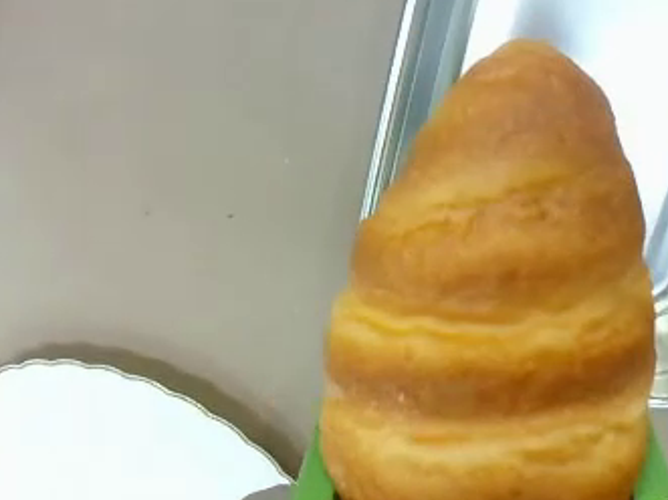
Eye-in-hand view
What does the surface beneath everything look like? A plain, smooth greyish-beige surface
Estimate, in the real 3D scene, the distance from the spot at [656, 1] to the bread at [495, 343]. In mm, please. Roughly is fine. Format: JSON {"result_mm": 175}
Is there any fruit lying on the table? No, none is visible
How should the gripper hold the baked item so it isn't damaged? Gently, without squeezing it
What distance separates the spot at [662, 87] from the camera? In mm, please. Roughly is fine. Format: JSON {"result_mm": 229}
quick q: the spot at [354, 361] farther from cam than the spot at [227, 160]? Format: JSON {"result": false}
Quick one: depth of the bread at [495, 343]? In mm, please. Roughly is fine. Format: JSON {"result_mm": 101}
